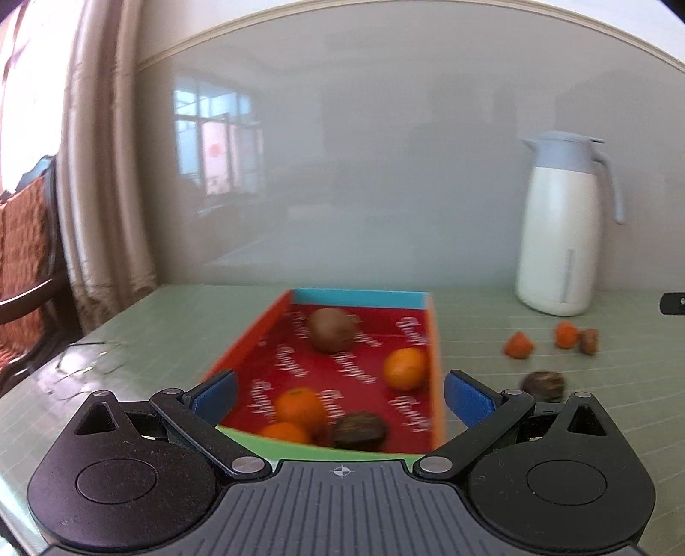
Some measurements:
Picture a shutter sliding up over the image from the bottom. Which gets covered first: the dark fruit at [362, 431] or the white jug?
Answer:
the dark fruit
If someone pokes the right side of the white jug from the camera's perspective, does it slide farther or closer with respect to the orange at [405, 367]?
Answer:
closer
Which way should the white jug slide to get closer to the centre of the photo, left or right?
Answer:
left
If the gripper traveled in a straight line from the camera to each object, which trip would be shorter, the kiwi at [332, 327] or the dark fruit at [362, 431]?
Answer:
the dark fruit
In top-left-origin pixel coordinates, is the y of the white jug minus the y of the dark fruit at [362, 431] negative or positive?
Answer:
negative
